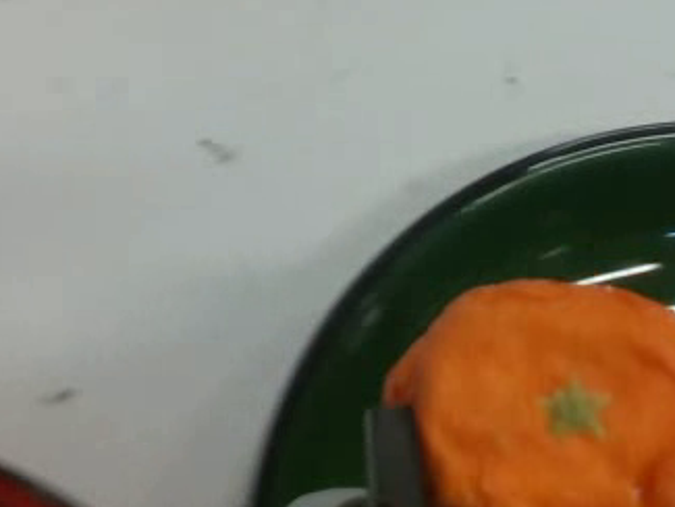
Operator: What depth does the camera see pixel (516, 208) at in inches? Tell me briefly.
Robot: Depth: 12.1 inches.
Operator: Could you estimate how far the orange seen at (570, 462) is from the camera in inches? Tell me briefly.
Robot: Approximately 6.1 inches.
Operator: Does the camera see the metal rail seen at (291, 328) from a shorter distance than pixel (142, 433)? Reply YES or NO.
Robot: This photo doesn't show any metal rail.
